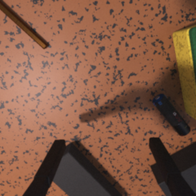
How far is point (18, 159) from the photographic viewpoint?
7.25 inches

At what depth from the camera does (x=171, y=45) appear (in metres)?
0.149

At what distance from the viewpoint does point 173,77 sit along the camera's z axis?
158 millimetres

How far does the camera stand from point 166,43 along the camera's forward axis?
0.148 metres

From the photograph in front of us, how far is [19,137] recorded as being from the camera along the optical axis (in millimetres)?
176

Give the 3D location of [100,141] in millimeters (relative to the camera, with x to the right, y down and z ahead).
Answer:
(3, 48, 179)

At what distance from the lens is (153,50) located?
5.92 inches

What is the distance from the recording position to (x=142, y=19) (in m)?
0.142

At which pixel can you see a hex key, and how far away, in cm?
(18, 22), 13.9 cm

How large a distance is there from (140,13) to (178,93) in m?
0.088

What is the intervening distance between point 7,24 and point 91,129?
124 millimetres

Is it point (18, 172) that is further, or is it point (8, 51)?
point (18, 172)

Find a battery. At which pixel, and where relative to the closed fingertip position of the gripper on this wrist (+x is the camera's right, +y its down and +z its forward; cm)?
[171,115], offset (6.5, -2.0, 2.1)

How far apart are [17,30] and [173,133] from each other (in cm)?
18.7

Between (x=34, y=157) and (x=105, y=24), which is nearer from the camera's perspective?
(x=105, y=24)

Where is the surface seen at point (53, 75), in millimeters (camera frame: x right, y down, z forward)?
(-42, -22, 157)

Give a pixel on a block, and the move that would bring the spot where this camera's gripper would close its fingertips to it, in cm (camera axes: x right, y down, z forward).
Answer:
(81,176), offset (-2.5, 4.4, 3.6)

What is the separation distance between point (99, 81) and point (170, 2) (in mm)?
95

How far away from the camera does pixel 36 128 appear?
17.4 cm
